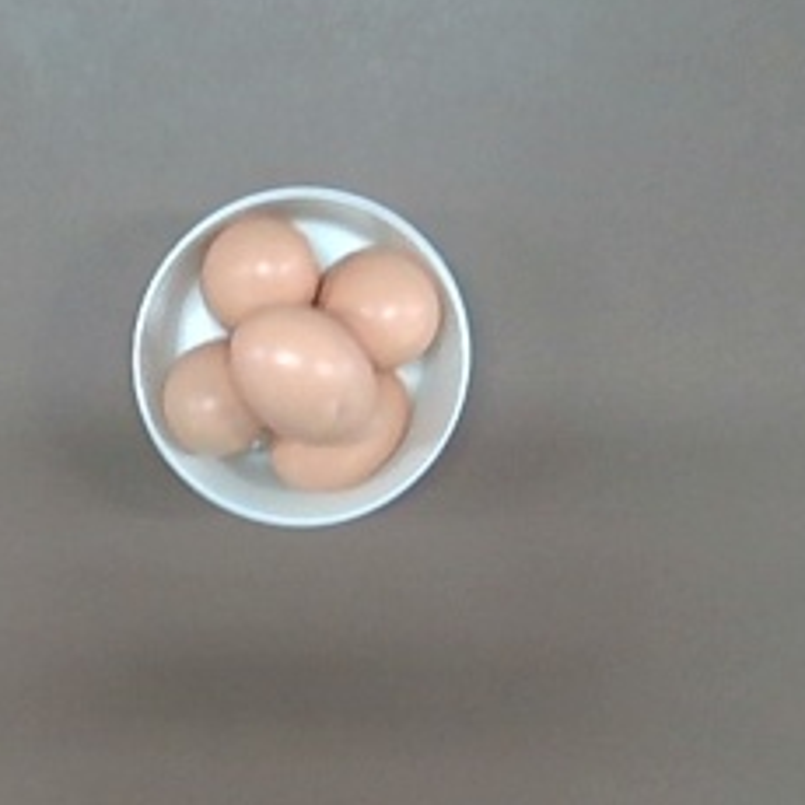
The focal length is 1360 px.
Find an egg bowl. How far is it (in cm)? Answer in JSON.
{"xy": [341, 222], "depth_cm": 48.5}
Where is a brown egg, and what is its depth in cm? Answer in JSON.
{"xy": [264, 264], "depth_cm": 46.5}
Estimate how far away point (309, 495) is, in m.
0.502
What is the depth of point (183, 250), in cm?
47.1
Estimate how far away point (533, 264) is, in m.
0.510
